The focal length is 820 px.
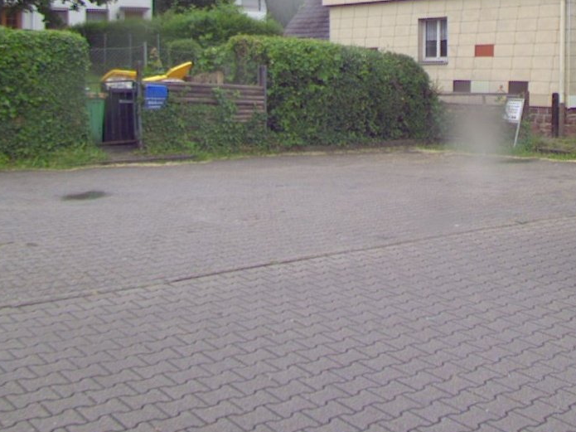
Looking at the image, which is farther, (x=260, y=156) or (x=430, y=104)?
(x=430, y=104)

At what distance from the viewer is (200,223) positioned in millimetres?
7761

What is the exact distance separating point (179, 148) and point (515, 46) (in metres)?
8.20

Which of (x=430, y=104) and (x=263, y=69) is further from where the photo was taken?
(x=430, y=104)

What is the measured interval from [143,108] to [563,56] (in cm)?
887

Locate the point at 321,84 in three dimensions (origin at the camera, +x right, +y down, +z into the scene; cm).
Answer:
(68, -249, 1603)

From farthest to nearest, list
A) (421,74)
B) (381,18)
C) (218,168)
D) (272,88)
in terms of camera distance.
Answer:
1. (381,18)
2. (421,74)
3. (272,88)
4. (218,168)

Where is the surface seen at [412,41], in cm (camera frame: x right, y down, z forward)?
(315, -421, 2030)

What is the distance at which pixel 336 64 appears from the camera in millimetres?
16336

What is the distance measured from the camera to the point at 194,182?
10.9 meters

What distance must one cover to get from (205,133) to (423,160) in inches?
153

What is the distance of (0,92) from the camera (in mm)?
12483

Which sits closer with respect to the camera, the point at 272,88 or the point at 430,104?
the point at 272,88

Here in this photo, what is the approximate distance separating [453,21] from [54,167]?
34.9 ft

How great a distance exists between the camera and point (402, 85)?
57.3ft

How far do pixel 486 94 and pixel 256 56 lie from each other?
4.97 metres

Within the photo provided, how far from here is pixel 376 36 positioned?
21346 mm

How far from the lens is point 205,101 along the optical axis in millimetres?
14524

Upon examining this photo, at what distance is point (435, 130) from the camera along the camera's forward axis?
18.1 metres

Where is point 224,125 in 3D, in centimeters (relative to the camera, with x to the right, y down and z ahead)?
(-112, -157, 1481)

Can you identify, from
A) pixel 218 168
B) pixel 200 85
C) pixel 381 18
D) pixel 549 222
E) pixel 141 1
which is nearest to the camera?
pixel 549 222

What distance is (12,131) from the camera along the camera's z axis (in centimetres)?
1262

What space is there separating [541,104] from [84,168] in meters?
10.1
